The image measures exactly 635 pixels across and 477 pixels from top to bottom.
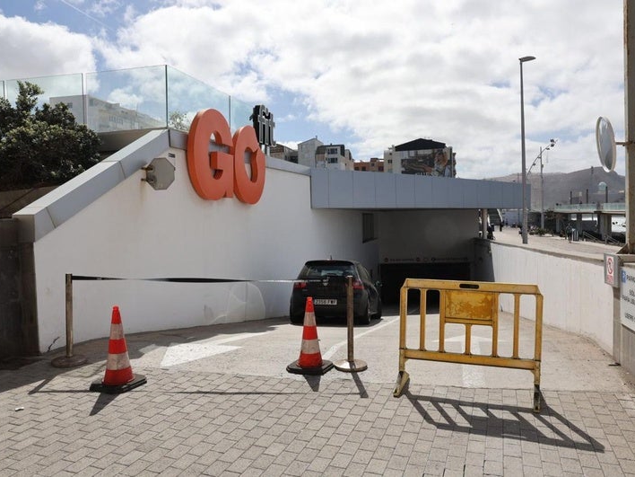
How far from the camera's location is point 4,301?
5.77m

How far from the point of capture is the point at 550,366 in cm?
566

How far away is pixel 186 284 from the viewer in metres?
9.67

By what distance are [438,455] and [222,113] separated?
9582mm

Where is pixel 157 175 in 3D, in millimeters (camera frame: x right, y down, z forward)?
(-2715, -1065, 8387)

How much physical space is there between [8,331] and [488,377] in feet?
18.1

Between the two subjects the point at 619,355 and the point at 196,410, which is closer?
the point at 196,410

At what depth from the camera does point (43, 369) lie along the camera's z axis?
18.2ft

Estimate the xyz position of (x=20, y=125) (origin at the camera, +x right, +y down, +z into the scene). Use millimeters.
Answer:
(-6328, -2406, 10579)

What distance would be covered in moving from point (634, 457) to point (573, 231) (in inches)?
1857

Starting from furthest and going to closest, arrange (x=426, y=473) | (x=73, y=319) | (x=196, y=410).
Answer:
(x=73, y=319) > (x=196, y=410) > (x=426, y=473)

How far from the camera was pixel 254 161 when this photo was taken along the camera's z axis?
1253cm

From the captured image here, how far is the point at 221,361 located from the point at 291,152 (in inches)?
1455

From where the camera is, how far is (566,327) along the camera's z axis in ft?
28.1

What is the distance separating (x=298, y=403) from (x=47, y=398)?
240cm

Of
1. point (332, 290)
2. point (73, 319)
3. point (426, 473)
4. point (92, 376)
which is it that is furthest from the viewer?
point (332, 290)

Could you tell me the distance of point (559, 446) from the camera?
3645 millimetres

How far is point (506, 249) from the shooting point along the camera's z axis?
17.3 m

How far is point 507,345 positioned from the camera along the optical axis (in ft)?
22.8

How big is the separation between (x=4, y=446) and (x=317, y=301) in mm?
6837

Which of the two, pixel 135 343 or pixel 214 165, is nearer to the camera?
pixel 135 343

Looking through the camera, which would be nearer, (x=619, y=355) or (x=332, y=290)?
(x=619, y=355)

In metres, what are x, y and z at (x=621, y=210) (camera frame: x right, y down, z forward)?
(40.87, -3.74, 65.38)
